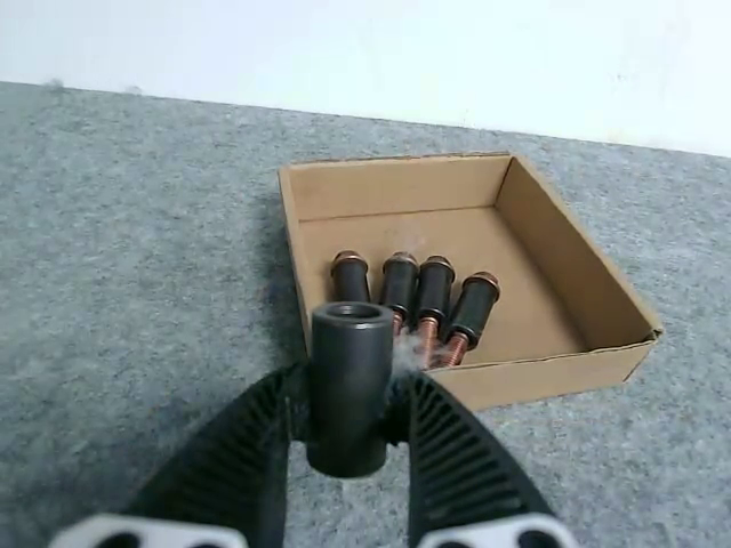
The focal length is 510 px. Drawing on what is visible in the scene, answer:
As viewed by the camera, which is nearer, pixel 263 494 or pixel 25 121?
pixel 263 494

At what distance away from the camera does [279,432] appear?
97mm

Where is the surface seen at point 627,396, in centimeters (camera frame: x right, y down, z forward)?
(12.2, 6.0, 25.4)

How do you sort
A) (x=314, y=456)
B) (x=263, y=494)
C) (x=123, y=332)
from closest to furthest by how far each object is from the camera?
(x=263, y=494), (x=314, y=456), (x=123, y=332)

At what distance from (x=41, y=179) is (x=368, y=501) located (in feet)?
0.97

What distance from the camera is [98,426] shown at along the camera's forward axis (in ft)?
0.69

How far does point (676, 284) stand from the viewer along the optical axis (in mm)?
324

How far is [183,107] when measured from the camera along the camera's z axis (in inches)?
16.78

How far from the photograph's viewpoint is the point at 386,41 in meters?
0.41

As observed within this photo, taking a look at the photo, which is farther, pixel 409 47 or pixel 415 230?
pixel 409 47

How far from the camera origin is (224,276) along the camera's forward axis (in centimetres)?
28.4

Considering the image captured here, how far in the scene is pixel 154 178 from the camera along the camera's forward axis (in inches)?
13.72

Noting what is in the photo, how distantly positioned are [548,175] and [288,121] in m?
0.21

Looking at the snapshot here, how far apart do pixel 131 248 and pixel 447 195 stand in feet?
0.64

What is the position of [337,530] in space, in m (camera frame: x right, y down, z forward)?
(-0.015, 0.094, 0.190)

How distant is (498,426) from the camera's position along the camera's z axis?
23.2 centimetres

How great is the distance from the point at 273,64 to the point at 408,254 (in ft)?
0.75
